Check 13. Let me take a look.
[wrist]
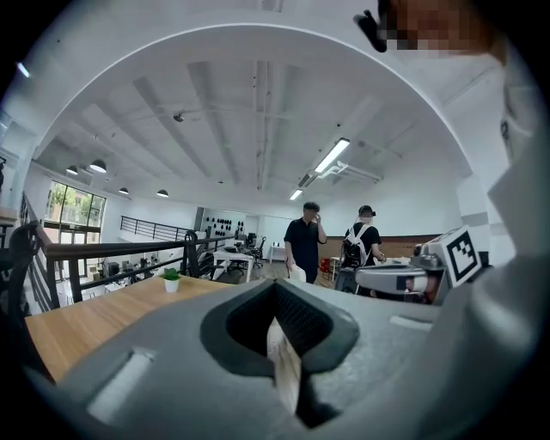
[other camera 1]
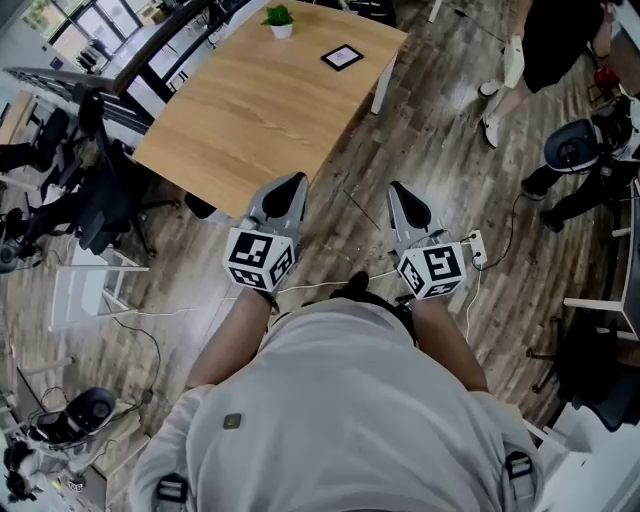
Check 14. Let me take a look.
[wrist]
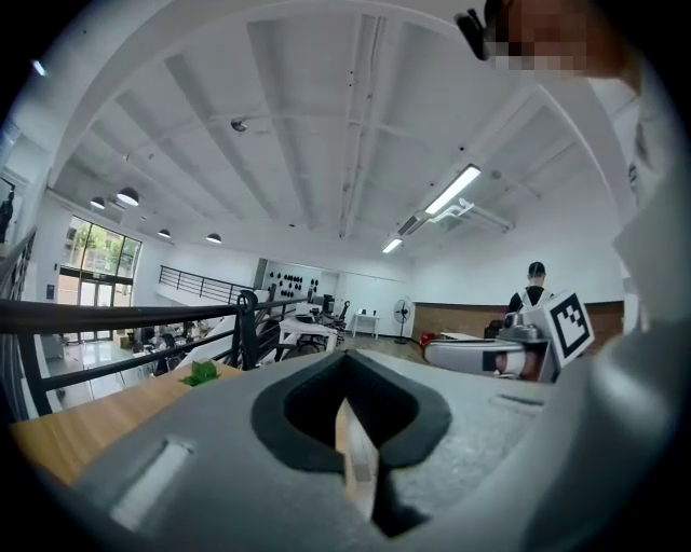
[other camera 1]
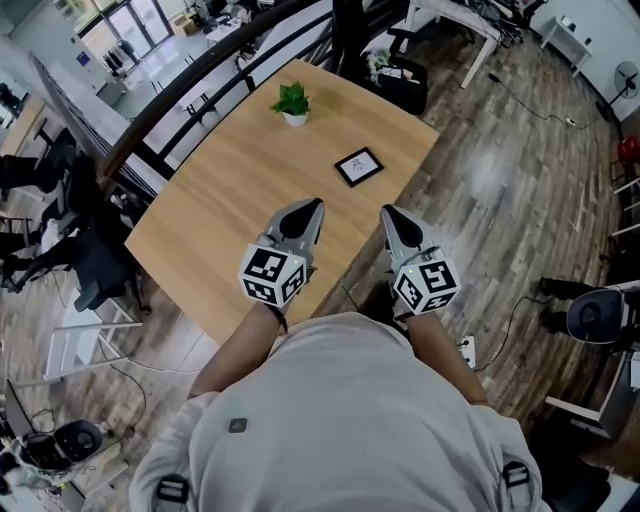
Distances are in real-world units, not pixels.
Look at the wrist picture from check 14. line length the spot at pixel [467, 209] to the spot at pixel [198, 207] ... 25.6 feet.
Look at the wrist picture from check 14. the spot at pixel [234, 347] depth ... 4.0 feet.
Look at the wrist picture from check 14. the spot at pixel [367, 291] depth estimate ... 19.2 feet.
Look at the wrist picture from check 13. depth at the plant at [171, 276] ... 2.3 feet.
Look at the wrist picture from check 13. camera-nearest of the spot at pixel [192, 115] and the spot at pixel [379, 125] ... The spot at pixel [379, 125].
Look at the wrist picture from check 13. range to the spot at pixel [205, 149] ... 12.3 feet.
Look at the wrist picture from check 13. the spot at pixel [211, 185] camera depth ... 19.0 feet.
